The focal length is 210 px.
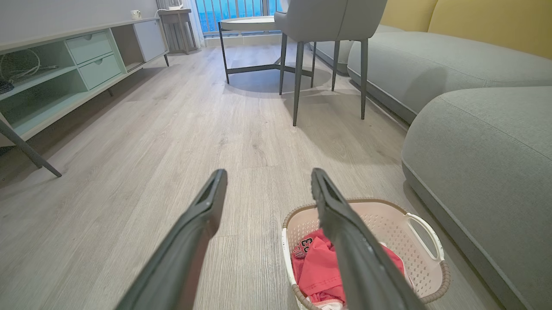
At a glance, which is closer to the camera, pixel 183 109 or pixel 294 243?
pixel 294 243

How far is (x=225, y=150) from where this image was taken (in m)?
0.989

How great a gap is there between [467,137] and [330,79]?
134.2 cm

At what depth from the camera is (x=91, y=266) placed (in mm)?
567

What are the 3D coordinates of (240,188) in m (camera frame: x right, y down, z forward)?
(-0.125, 0.158, 0.782)

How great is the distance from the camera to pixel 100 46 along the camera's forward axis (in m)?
1.341

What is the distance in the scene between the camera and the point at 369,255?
0.211 ft

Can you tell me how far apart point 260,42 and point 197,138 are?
8.595 feet

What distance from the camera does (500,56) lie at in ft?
2.619

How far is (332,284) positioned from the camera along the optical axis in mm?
434

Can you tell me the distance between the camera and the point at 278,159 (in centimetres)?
90.5

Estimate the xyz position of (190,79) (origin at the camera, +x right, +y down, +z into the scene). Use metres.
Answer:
(-0.773, -0.620, 1.939)

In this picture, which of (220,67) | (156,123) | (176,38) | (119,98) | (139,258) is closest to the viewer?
(139,258)

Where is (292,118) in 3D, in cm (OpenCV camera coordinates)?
(10.5, -15.9, 120.5)

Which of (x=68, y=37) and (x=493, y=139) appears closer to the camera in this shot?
(x=493, y=139)

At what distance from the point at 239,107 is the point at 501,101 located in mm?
1199

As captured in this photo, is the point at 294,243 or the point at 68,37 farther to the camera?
the point at 68,37

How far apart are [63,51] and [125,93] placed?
62.6cm

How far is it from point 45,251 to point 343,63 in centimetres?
202.0

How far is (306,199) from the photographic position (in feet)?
2.343

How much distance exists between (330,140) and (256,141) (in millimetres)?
358

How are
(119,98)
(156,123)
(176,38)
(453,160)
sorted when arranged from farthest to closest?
(176,38) > (119,98) > (156,123) > (453,160)

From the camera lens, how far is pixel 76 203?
0.766 m
